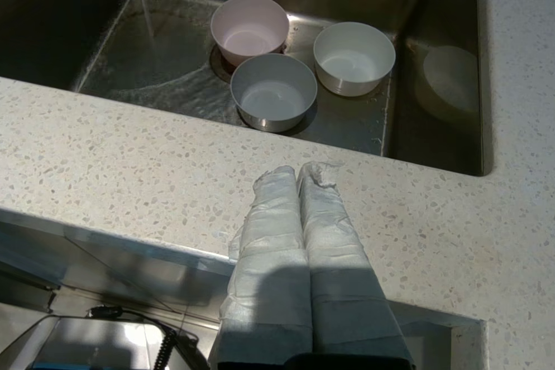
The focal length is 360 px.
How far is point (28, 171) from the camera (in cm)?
24.1
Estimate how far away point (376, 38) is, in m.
0.552
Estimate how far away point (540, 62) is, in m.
0.293
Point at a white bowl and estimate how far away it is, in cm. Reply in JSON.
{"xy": [355, 53], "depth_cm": 56.6}
